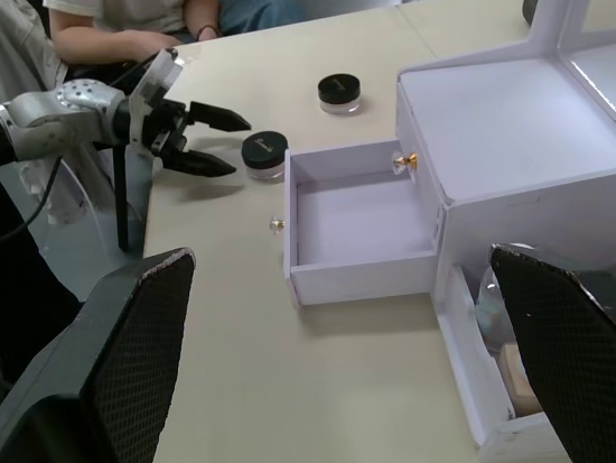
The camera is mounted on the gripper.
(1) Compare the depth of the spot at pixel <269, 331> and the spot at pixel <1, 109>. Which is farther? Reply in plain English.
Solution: Seen from the camera, of the spot at pixel <269, 331> and the spot at pixel <1, 109> the further one is the spot at pixel <1, 109>.
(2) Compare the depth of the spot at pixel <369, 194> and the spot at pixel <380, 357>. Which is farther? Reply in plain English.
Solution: Seen from the camera, of the spot at pixel <369, 194> and the spot at pixel <380, 357> the further one is the spot at pixel <369, 194>.
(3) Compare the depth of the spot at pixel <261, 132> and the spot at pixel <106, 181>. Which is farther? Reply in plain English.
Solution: Seen from the camera, of the spot at pixel <261, 132> and the spot at pixel <106, 181> the further one is the spot at pixel <106, 181>.
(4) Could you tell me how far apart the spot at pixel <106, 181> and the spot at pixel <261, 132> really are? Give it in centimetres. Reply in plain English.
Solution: Measured in 3D, the distance from the spot at pixel <106, 181> to the spot at pixel <261, 132> is 92.8 centimeters.
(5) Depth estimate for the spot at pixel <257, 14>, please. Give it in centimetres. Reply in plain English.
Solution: Looking through the camera, the spot at pixel <257, 14> is about 107.6 centimeters away.
